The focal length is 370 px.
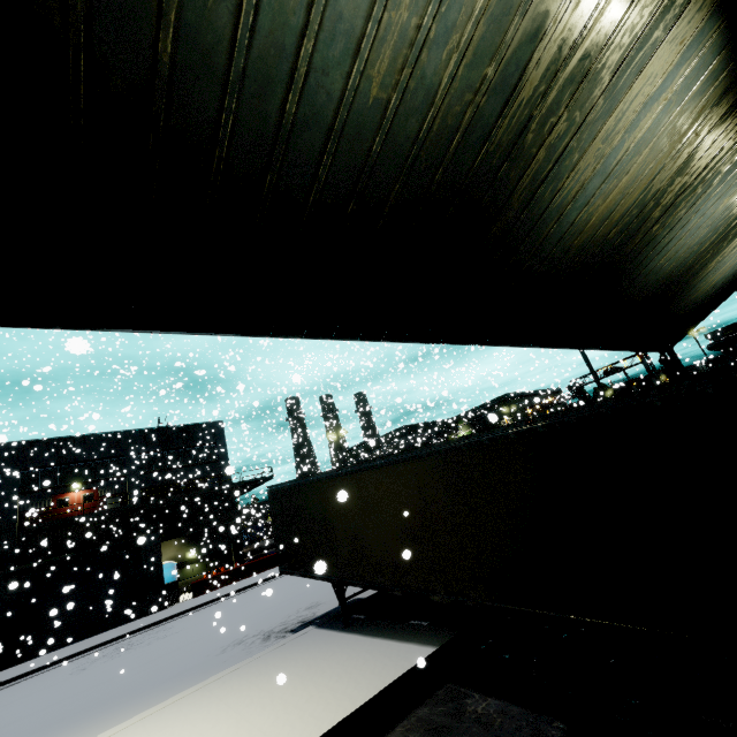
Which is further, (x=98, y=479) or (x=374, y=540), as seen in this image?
(x=98, y=479)

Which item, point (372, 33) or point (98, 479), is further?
point (98, 479)

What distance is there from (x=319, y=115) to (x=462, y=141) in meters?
1.77

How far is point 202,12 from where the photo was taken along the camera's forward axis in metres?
2.52

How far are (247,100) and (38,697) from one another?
20.5 m

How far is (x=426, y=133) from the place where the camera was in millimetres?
3910

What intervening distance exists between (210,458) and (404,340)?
37.0m

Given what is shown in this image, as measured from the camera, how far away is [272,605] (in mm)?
16859

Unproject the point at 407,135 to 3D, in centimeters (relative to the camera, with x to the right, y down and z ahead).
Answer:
(40, -242, 382)

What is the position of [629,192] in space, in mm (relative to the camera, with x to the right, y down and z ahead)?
(4601, -3098, 6500)

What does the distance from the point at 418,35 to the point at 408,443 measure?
7656 cm

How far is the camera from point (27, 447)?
30.0 metres

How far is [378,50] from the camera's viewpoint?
125 inches

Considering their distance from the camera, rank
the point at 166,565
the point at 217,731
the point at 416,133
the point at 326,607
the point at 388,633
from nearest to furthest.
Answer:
the point at 416,133
the point at 217,731
the point at 388,633
the point at 326,607
the point at 166,565

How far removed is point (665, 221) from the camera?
790 centimetres

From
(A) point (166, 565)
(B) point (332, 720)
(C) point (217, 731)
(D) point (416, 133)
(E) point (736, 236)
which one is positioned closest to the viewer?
(D) point (416, 133)

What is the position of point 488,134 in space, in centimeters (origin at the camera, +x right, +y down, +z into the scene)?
(140, -273, 429)

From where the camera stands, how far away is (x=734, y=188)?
8.39m

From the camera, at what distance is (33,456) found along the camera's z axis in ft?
98.6

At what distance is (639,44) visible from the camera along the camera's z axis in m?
4.44

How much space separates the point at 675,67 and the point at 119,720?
1670 centimetres

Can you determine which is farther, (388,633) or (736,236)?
(736,236)

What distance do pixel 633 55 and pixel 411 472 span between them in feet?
23.2
